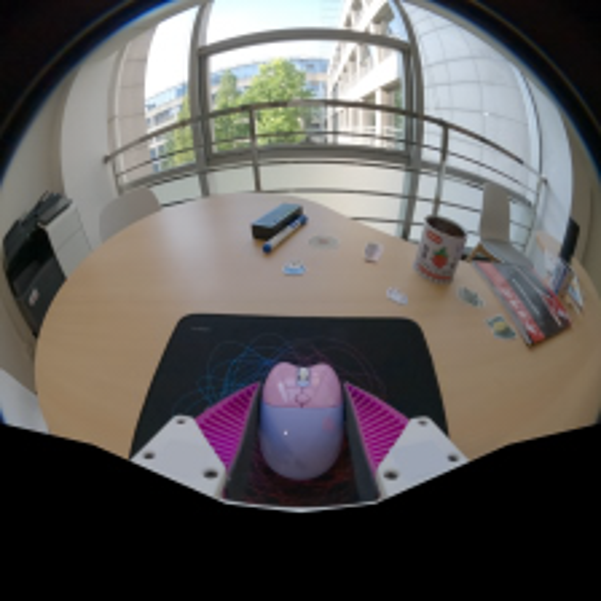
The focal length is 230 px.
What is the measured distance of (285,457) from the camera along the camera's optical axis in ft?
0.39

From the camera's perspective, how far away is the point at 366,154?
1338 mm

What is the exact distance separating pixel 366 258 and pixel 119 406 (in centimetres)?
40.9

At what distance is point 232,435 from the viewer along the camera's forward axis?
0.09 meters

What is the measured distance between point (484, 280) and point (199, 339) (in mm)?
461

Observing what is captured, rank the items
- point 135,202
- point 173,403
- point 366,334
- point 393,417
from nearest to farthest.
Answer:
point 393,417 → point 173,403 → point 366,334 → point 135,202

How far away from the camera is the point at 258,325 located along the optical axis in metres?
0.27

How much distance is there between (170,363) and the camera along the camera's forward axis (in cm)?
22.7

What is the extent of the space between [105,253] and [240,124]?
1304mm

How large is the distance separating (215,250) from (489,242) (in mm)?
1473

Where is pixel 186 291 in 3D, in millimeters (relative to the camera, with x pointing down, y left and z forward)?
(-13, 172, 325)

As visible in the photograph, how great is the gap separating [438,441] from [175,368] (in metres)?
0.25

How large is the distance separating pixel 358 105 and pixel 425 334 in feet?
4.85

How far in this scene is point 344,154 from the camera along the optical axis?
134.7cm

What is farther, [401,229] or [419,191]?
[401,229]

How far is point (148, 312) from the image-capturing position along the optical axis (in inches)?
11.47

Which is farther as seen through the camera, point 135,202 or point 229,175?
point 229,175

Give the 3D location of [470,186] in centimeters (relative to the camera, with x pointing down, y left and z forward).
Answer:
(-89.0, -133.6, 130.3)

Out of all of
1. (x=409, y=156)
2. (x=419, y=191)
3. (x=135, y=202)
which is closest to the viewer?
(x=135, y=202)

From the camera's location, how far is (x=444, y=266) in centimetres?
29.7

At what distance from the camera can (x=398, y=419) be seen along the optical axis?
10.2 centimetres

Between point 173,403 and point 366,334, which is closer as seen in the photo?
point 173,403

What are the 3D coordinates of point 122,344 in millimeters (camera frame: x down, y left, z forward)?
(62, 244, 246)
